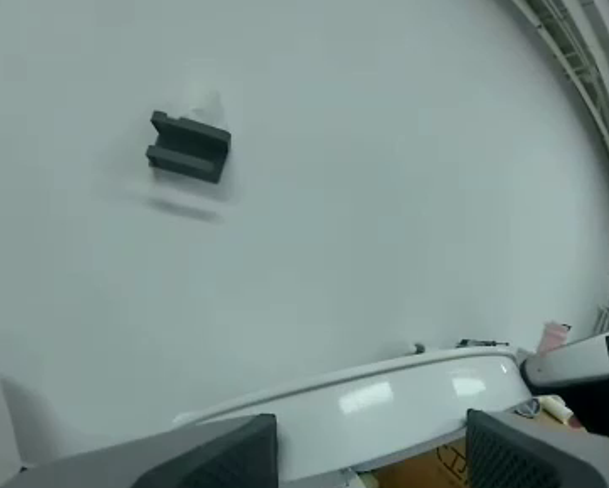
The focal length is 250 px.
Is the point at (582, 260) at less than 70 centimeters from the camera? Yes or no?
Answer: no
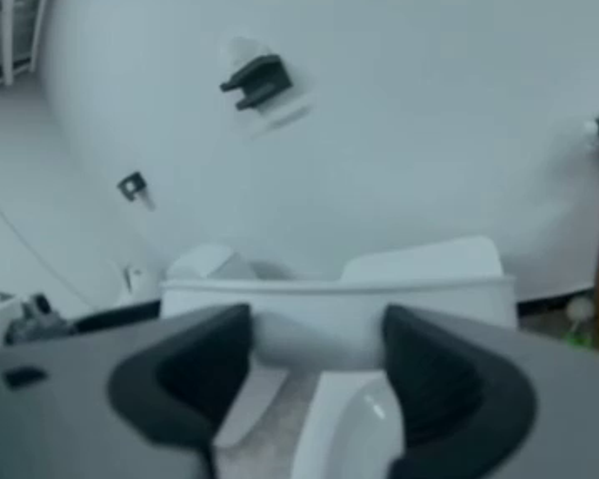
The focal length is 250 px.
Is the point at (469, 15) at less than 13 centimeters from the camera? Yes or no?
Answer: no
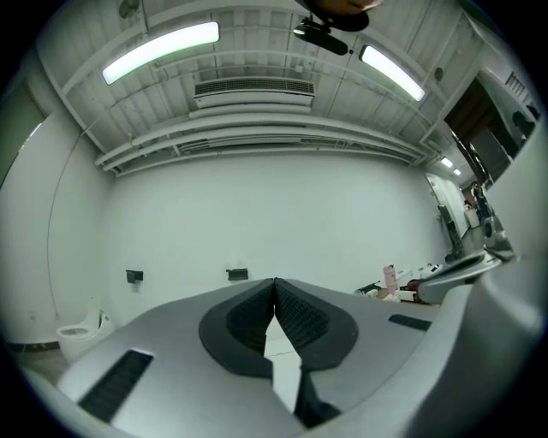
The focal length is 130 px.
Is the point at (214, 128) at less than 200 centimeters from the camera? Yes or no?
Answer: yes
